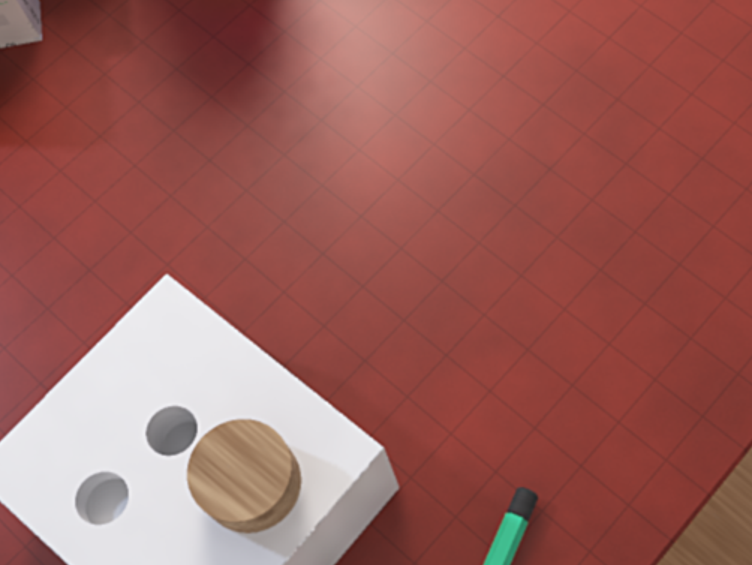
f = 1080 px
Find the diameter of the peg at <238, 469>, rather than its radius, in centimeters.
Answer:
3.8 centimeters.
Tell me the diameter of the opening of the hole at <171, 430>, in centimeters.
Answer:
2.1 centimeters.
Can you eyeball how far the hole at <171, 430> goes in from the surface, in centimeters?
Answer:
2.2 centimeters.
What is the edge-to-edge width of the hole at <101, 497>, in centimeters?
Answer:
2.1 centimeters.
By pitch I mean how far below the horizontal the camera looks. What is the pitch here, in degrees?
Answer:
65 deg.
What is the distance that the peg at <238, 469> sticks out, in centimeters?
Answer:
2.1 centimeters.
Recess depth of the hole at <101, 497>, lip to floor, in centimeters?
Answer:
1.2 centimeters.
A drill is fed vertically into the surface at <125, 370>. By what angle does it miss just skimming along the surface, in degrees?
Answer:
90 deg.
